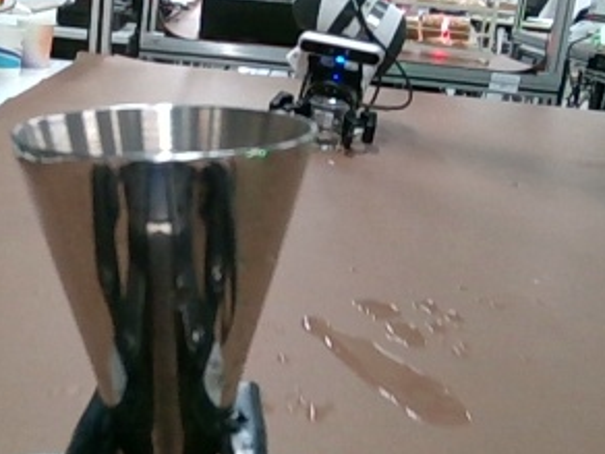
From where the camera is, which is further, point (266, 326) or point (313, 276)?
point (313, 276)

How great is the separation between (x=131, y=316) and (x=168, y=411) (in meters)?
0.018

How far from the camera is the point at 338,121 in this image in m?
1.077

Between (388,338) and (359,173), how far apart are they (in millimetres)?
441

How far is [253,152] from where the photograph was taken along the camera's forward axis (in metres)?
0.109

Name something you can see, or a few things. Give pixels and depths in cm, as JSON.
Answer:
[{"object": "polished metal cone-shaped cup", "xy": [160, 266], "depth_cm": 11.0}]

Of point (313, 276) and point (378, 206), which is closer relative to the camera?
point (313, 276)

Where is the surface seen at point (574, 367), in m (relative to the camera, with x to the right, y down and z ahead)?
(0.172, 0.088, 0.539)

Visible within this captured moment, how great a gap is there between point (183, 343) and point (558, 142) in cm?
128.2

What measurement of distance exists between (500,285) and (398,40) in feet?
1.835

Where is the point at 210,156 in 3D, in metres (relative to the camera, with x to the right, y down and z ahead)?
(-0.012, -0.009, 0.105)

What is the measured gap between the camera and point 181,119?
14.2cm

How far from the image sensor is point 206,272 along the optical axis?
11.2 centimetres

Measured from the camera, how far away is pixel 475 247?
2.457 ft

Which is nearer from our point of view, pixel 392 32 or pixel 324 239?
pixel 324 239

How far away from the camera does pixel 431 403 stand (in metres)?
0.471

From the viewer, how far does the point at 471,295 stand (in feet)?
2.084

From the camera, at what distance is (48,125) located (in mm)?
127
